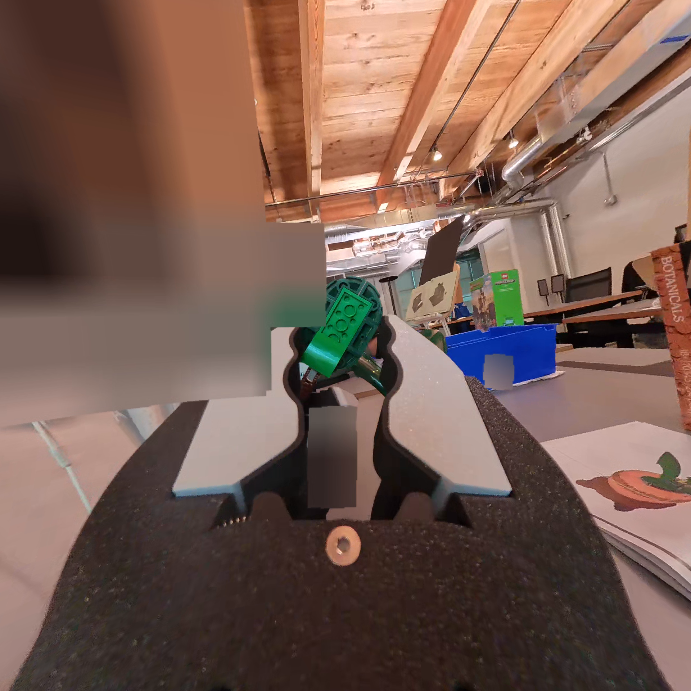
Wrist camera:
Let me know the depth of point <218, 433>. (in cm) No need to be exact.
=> 7 centimetres or so.
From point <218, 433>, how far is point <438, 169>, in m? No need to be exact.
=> Roughly 6.02 metres.
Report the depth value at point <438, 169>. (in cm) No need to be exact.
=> Looks like 499 centimetres.
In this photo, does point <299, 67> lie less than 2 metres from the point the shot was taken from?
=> no
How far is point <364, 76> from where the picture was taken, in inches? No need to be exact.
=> Close to 116 inches.
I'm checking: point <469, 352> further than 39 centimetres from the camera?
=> yes
